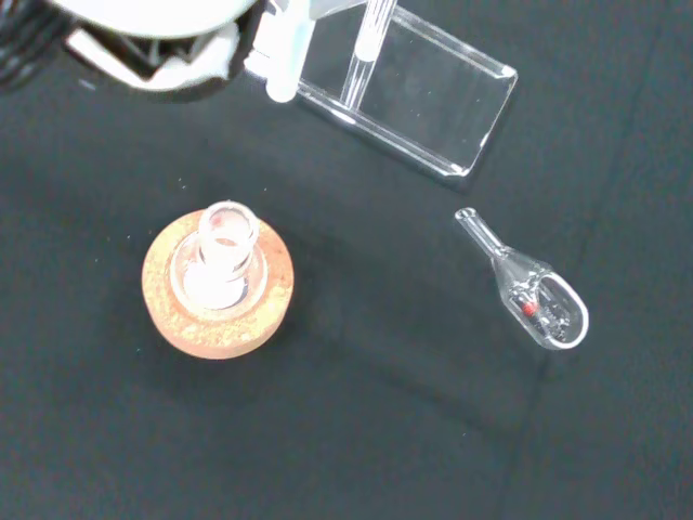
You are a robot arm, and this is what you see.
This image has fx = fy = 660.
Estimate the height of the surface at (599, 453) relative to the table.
0.0 inches
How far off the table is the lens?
14.6 inches
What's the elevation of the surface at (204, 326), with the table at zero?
1.1 inches
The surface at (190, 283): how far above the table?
1.4 inches
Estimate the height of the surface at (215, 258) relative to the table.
2.8 inches
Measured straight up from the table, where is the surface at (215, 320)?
1.2 inches
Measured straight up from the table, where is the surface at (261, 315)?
1.2 inches
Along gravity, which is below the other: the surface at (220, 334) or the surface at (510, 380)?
the surface at (510, 380)
